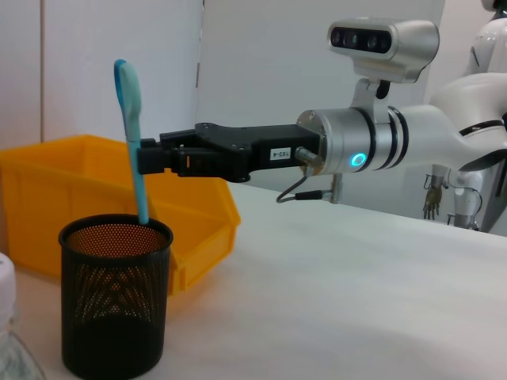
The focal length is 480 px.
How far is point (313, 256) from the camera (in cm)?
61.1
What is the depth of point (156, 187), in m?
0.55
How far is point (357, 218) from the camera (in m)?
0.77
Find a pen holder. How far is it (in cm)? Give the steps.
Pixel: (115, 309)
Edges: (61, 296), (167, 296)
Apparent size = 167 - 61 = 106 px
Physical size ≈ 7.6 cm
Distance = focal length · physical size / apparent size = 480 · 7.6 / 106 = 34.4 cm
